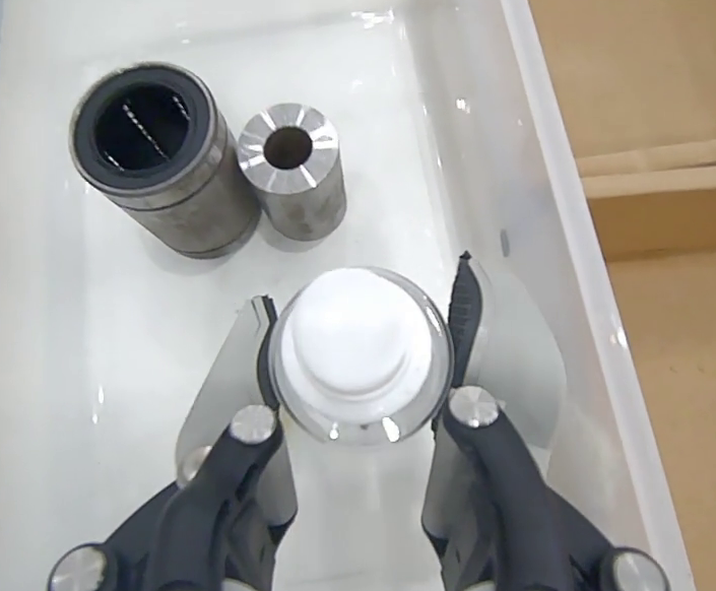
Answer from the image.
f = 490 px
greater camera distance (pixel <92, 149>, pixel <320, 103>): Pixel <320, 103>
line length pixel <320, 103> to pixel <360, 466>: 18 cm
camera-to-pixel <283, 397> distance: 10 cm
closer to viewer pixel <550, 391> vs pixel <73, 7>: Pixel <550, 391>
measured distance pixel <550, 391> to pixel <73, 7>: 27 cm
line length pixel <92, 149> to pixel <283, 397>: 12 cm
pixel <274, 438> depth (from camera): 9 cm
